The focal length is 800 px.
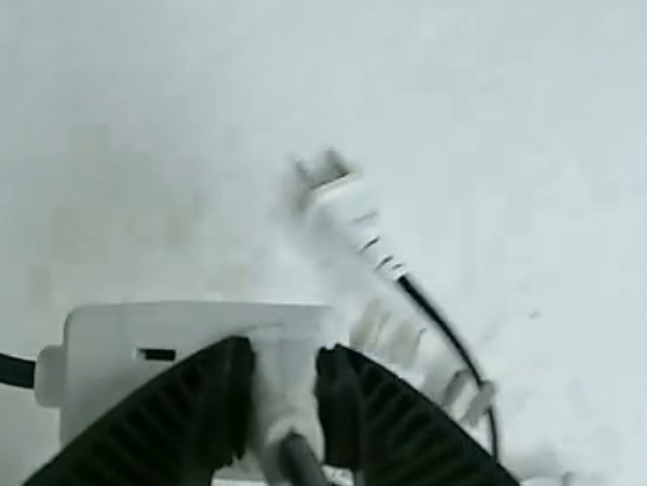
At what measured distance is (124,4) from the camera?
0.968 feet

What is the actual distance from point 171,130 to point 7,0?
3.10 inches

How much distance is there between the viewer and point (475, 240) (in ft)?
0.896

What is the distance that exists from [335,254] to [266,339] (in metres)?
0.133

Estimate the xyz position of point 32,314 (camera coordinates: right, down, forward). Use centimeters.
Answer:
(-9.3, 2.3, 25.7)

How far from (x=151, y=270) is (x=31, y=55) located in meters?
0.092

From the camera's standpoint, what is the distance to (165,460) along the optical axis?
103 mm

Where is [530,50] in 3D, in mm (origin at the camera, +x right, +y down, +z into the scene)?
(77, -71, 298)

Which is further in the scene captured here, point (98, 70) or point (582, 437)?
point (98, 70)

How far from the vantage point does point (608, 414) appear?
0.841 feet

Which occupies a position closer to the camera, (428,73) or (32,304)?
(32,304)

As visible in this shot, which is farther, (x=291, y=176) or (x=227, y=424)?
(x=291, y=176)

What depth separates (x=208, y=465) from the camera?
4.38 inches

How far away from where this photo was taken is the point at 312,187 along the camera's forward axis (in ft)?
0.906

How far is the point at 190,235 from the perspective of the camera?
268 millimetres

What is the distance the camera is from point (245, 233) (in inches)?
10.62

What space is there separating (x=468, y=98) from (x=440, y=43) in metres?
0.024
